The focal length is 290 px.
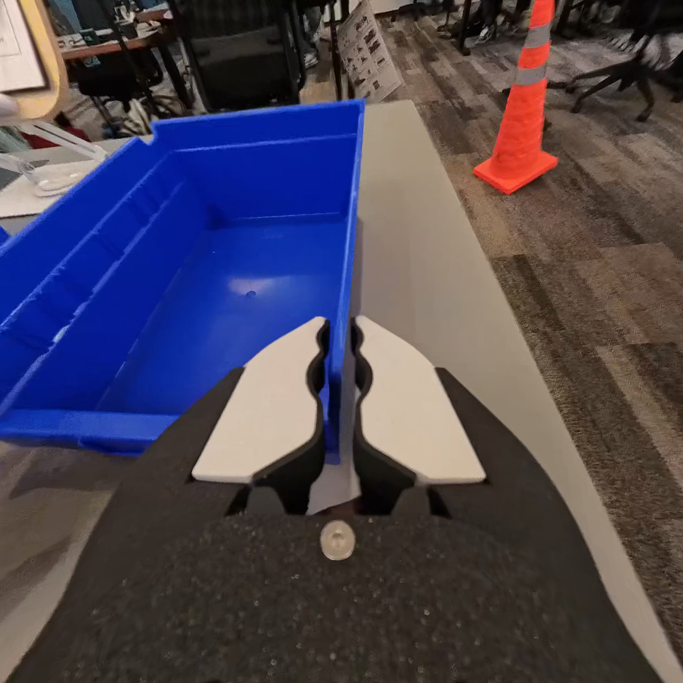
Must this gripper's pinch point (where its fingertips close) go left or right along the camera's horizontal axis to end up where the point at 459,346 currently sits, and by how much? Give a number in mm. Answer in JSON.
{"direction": "right", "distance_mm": 91}

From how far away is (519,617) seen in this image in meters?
0.041

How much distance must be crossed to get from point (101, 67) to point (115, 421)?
3071mm

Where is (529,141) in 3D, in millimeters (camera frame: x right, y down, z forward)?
(915, -977, 1397)

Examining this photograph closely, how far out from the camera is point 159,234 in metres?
0.278

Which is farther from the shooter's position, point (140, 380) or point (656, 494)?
point (656, 494)

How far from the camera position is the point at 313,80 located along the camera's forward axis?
306.8cm

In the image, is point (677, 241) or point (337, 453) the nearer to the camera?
point (337, 453)

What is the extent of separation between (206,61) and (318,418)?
6.306 feet

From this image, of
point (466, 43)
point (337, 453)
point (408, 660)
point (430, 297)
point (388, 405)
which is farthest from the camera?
point (466, 43)

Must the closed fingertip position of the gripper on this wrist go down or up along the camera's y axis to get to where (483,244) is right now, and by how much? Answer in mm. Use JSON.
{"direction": "up", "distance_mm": 442}

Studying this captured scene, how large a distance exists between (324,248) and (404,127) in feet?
1.039

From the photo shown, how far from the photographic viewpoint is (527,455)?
0.222 feet

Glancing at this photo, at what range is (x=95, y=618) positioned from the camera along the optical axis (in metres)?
0.041

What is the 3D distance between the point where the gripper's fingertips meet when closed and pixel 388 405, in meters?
0.070

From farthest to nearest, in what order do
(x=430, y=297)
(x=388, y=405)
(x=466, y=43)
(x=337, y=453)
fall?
(x=466, y=43)
(x=430, y=297)
(x=337, y=453)
(x=388, y=405)

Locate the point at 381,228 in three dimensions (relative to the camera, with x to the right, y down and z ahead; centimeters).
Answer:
(4.4, -12.4, 31.4)

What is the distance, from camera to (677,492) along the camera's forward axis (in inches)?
28.76

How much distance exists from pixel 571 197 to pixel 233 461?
6.532 feet

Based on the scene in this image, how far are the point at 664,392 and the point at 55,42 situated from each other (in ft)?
4.843

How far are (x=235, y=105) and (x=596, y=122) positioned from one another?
2.264 meters

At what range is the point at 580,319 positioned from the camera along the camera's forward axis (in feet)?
3.445

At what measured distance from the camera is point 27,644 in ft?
0.473

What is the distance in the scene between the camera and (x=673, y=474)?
0.755 meters

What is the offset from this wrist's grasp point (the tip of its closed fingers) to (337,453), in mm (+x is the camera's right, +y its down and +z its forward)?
(-1, 65, -3)

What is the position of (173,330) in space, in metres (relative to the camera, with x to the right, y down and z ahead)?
(-0.151, -0.010, 0.257)

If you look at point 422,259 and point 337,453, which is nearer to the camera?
point 337,453
